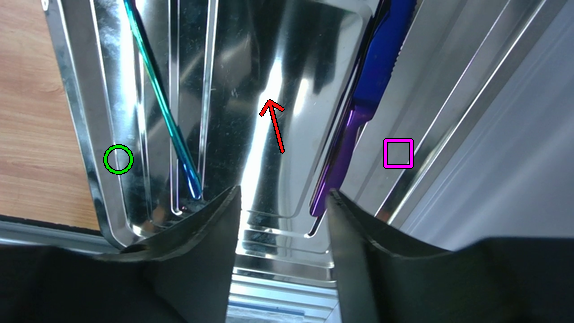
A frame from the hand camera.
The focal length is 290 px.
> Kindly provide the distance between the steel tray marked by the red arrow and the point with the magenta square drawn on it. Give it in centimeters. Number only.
10.3
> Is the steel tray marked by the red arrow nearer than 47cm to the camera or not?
yes
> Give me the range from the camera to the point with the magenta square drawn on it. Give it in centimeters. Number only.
21.3
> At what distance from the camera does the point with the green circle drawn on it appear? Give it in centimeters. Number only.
22.5
